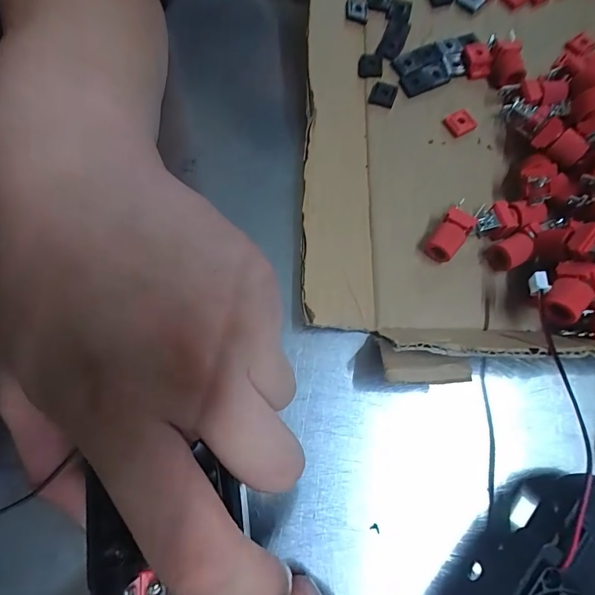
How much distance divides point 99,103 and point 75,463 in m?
0.12

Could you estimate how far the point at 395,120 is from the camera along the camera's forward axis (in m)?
0.21

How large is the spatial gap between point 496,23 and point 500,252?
0.17m

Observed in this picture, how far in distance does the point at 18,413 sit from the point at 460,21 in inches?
12.28

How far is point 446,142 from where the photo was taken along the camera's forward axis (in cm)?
20.7

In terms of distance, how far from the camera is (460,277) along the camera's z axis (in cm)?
18.0

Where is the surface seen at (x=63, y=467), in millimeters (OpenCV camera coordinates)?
(-77, 56, 124)

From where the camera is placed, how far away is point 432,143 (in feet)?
0.68

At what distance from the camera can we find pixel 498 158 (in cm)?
20.3

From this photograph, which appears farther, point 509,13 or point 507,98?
point 509,13

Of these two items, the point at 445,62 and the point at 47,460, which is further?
the point at 445,62

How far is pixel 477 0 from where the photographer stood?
9.34 inches

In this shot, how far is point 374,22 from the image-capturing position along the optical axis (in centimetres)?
23.1

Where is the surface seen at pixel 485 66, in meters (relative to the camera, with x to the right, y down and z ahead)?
(0.108, -0.133, 0.216)

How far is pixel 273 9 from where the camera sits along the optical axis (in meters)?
0.27

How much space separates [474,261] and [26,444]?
19.6 cm

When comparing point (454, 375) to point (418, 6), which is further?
point (418, 6)

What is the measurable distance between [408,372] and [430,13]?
225mm

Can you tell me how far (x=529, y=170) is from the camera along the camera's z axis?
0.18 m

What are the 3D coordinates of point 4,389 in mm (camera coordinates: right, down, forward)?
(-95, 30, 122)

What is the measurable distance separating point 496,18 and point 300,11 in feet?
0.42

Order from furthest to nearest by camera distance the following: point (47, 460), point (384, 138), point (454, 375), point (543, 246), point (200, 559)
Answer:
point (384, 138) → point (543, 246) → point (454, 375) → point (47, 460) → point (200, 559)

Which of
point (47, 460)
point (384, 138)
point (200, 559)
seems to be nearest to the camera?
point (200, 559)
